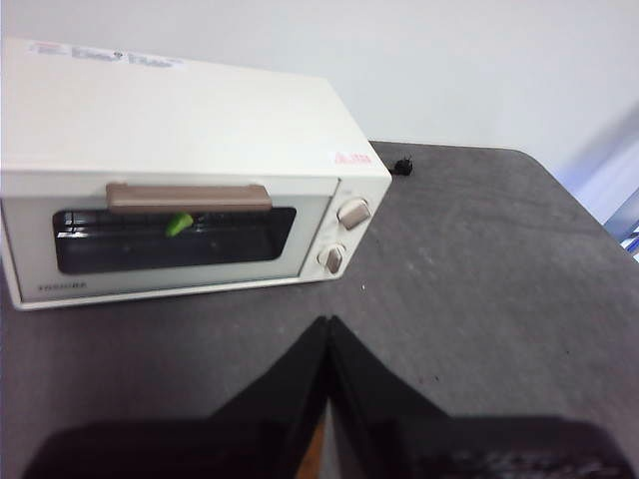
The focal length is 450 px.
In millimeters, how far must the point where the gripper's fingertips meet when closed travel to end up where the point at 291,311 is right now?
458

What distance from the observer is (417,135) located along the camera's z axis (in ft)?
3.295

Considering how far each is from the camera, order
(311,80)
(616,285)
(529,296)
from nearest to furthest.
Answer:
(311,80) < (529,296) < (616,285)

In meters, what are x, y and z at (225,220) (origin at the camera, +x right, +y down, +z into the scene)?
(-0.111, -0.022, 0.493)

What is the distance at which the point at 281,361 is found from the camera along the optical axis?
100mm

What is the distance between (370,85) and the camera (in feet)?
2.823

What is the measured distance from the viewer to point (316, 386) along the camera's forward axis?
3.91 inches

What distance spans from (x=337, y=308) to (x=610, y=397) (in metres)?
0.411

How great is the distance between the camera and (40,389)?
0.421 metres

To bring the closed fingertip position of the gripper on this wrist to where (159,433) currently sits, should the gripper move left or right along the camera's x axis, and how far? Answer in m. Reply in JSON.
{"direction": "left", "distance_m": 0.022}

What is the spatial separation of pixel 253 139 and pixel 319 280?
0.246 meters

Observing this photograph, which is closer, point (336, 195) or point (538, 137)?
point (336, 195)

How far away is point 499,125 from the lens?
1.076 meters

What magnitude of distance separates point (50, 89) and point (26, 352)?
0.822 ft

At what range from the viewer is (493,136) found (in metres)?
1.097

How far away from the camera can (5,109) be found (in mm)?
365

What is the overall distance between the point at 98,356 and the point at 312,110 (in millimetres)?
349

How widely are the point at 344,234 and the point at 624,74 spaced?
0.986m

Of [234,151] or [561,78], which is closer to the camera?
[234,151]

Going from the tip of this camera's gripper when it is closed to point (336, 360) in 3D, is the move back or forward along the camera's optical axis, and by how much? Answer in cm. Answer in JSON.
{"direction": "back", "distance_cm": 2.1}

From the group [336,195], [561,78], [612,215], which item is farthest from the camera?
[612,215]

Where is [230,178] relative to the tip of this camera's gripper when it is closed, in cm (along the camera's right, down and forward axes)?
(-8.8, -8.5, 28.3)

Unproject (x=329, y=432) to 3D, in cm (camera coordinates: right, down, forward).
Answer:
(0.3, 20.3, 47.9)

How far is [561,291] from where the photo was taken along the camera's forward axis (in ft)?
2.577

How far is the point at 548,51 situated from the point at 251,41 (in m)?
0.636

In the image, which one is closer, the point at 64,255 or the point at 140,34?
the point at 64,255

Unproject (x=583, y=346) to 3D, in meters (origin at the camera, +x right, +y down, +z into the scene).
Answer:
(0.395, 0.165, 0.702)
